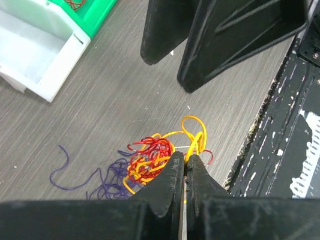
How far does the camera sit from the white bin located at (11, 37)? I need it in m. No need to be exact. ~0.45 metres
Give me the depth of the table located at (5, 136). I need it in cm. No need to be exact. ~41 centimetres
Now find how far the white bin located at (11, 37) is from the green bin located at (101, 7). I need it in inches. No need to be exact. ~6 inches
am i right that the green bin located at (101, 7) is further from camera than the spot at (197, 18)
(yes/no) Yes
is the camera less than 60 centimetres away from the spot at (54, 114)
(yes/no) Yes
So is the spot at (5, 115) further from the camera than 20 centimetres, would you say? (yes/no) Yes
